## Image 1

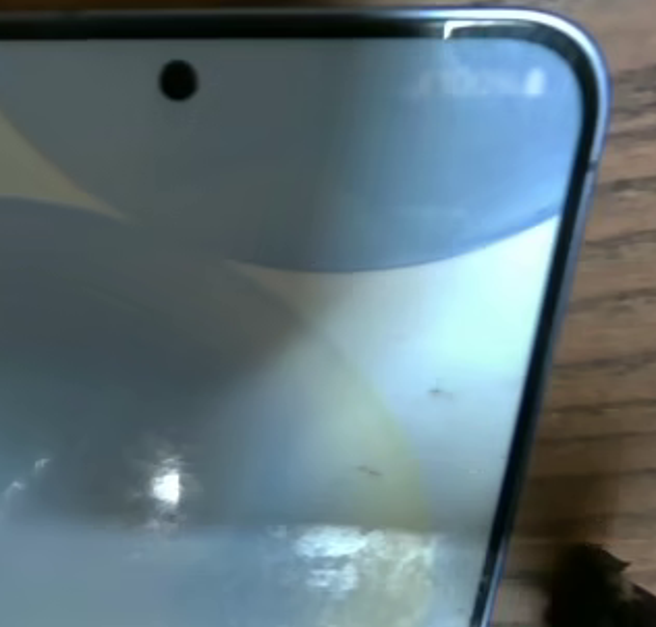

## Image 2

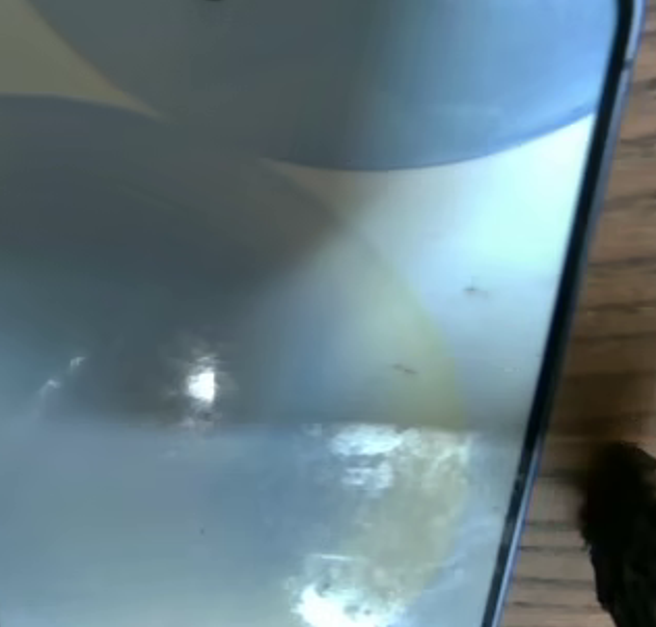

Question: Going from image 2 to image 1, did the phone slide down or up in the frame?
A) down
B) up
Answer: A)

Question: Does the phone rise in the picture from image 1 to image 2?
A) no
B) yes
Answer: B)

